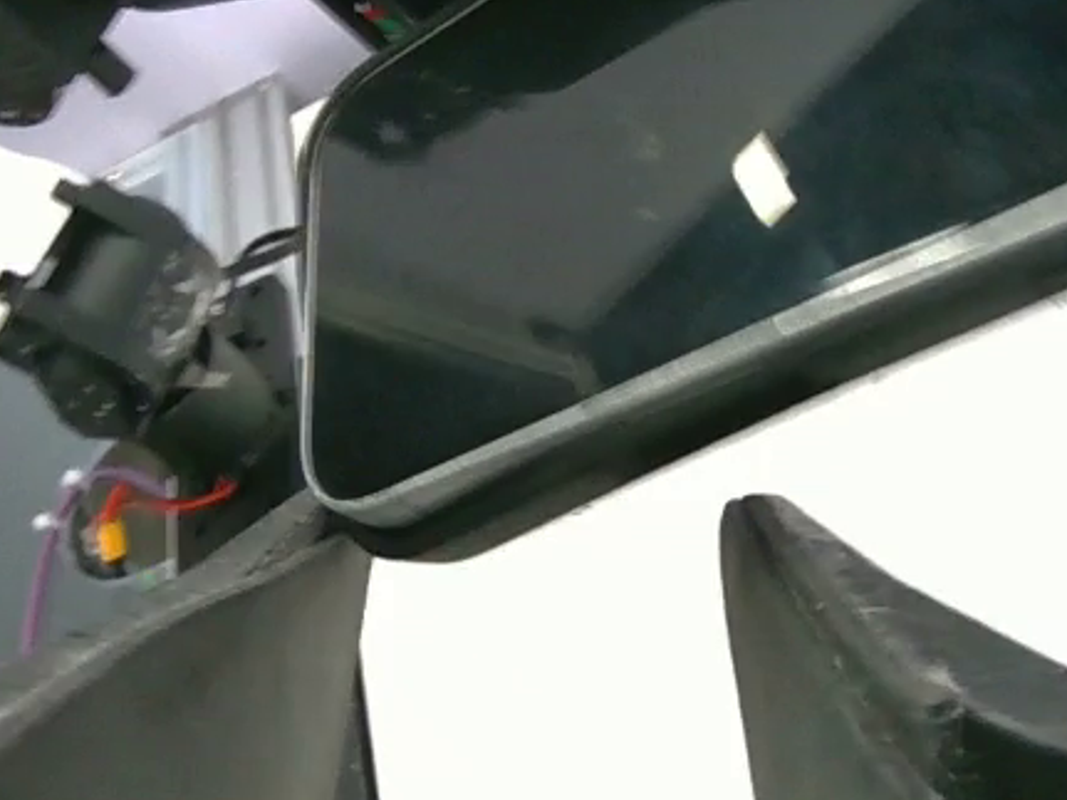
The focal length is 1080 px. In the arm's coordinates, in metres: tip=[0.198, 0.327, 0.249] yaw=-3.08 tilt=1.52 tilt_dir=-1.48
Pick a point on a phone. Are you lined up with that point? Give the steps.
Phone: at (620, 169)
Going straight down, the gripper lands at: (542, 511)
Gap right in the picture ≈ 0.027 m
Gap up in the picture ≈ 0.013 m
Picture right, in the arm's axes = (cos(yaw), sin(yaw)) = (cos(-3.08), sin(-3.08)) = (-0.998, -0.062)
Picture up, in the arm's axes = (-sin(yaw), cos(yaw)) = (0.062, -0.998)
Move = gap right * picture right + gap up * picture up = 0.027 * (-0.998, -0.062) + 0.013 * (0.062, -0.998) = (-0.026, -0.015) m
Goal = tip + move = (0.198, 0.327) + (-0.026, -0.015) = (0.172, 0.312) m
Distance to move = sqrt((-0.026)^2 + (-0.015)^2) = 0.030 m
Lined up (within 0.02 m)? 0.030 >= 0.02, so no
